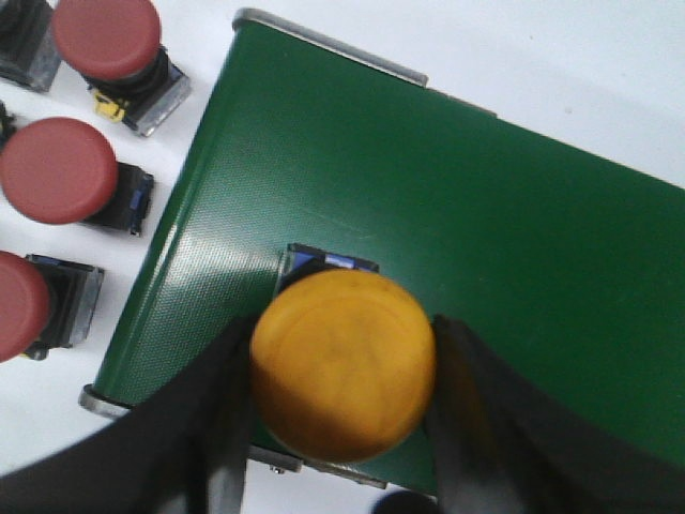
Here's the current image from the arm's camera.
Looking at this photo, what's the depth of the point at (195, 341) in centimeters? 18.9
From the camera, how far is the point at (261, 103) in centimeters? 20.3
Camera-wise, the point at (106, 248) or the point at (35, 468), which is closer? point at (35, 468)
